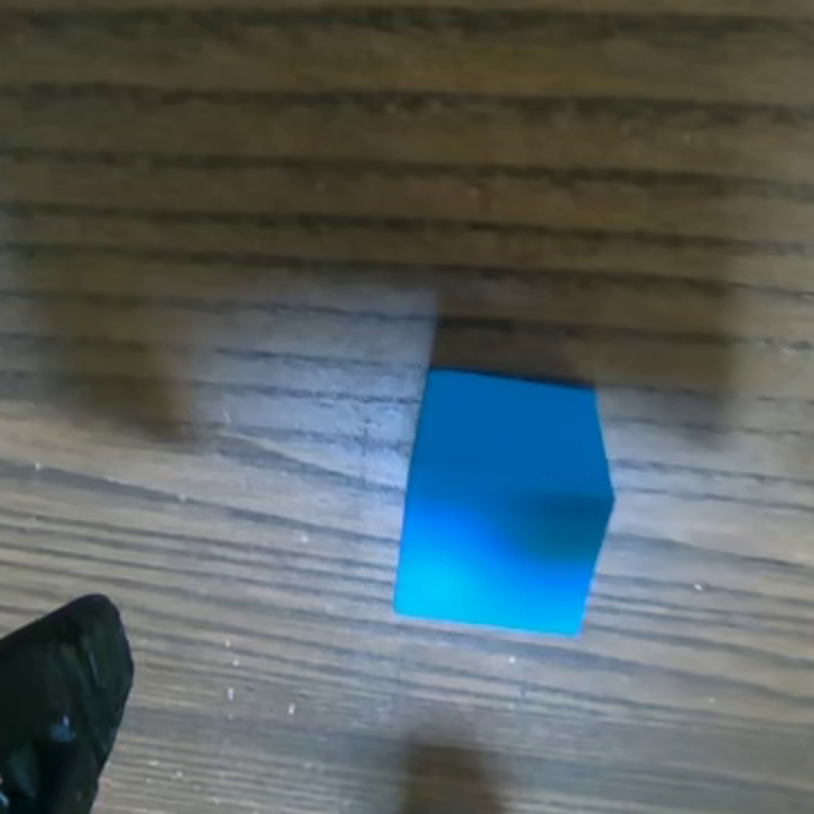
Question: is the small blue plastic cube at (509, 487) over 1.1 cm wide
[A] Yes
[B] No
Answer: A

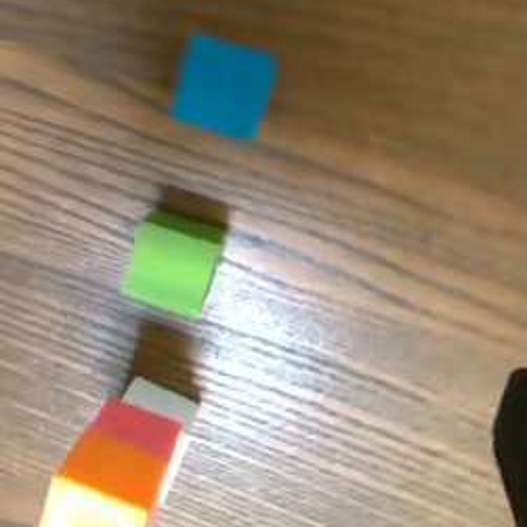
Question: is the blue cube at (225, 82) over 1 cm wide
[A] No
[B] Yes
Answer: B

